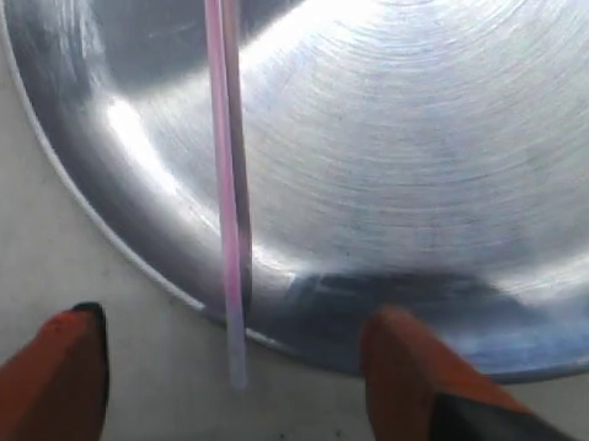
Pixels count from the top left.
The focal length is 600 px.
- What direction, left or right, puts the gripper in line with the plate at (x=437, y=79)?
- Pretty sure it's right.
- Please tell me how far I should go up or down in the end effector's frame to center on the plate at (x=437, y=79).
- Move the gripper 3.9 centimeters up.
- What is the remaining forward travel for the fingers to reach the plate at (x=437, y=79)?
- The plate at (x=437, y=79): 7.5 centimeters.
